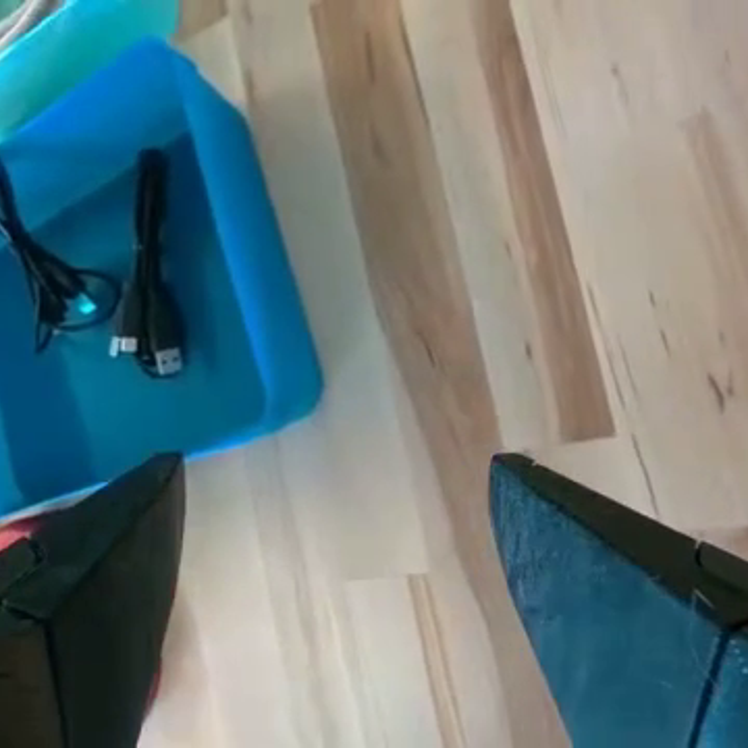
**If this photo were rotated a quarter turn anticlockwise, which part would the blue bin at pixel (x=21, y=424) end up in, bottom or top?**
bottom

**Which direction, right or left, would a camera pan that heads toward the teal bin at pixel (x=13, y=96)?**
left

